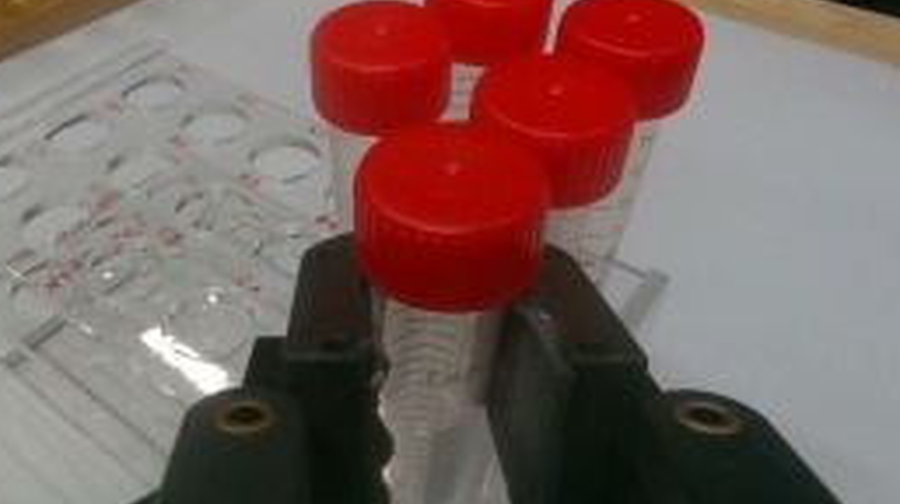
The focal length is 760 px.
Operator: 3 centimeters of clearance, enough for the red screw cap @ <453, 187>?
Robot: Yes
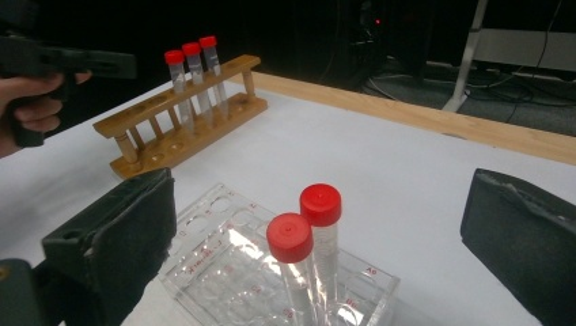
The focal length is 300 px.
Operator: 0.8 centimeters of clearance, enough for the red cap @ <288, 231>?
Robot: No
